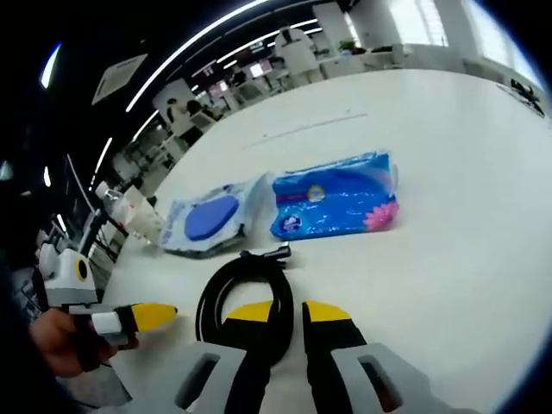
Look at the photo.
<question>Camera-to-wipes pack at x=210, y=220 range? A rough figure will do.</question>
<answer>around 245 millimetres</answer>
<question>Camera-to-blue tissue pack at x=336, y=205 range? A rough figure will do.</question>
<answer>around 177 millimetres</answer>
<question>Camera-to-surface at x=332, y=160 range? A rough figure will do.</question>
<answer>around 239 millimetres</answer>
